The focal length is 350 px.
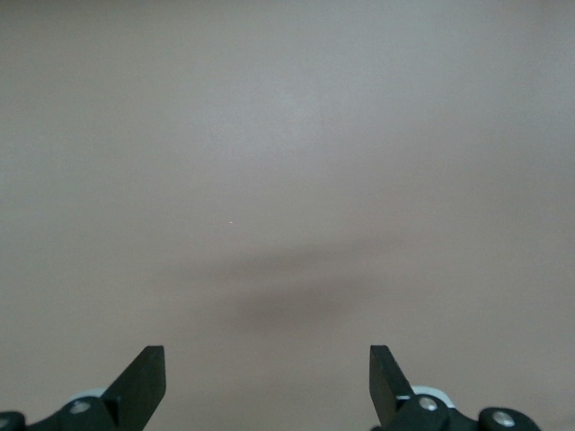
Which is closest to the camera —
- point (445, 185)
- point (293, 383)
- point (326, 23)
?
point (326, 23)

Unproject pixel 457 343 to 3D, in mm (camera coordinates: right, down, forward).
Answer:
(299, 222, 617)

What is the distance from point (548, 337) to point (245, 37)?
730 millimetres

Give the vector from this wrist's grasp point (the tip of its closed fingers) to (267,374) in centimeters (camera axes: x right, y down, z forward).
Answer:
(-3.1, 21.6, 45.7)

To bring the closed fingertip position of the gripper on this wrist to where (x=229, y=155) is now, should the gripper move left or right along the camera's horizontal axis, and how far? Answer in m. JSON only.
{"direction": "left", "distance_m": 0.088}

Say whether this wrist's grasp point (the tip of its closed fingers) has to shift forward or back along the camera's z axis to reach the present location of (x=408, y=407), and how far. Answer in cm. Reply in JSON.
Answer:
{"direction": "back", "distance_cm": 6.0}

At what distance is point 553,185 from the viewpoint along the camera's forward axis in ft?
1.897

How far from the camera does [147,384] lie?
13.3 centimetres

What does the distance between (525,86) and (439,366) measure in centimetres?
49.6

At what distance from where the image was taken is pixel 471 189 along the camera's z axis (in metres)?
0.577

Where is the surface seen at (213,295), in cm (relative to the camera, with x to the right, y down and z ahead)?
(-13.2, 13.1, 59.8)

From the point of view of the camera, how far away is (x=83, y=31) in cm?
53.3

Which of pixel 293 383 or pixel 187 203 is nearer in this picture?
pixel 187 203

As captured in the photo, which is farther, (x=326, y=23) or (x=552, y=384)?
(x=552, y=384)

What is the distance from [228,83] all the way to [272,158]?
0.135 meters

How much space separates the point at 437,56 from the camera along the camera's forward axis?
546mm

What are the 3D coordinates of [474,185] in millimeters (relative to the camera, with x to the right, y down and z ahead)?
(307, -57, 577)

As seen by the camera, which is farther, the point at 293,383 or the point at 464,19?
the point at 293,383

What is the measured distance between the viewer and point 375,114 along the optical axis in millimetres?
558

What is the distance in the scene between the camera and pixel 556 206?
583mm

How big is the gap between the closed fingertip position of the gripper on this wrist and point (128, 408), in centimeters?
6.4

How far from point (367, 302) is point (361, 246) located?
10.0cm

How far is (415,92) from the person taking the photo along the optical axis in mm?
553

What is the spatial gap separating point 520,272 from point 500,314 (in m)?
0.082

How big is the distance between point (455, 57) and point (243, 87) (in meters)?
0.339

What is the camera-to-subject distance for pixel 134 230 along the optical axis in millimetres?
580

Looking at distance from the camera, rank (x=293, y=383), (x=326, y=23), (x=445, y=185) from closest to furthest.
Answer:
(x=326, y=23) → (x=445, y=185) → (x=293, y=383)
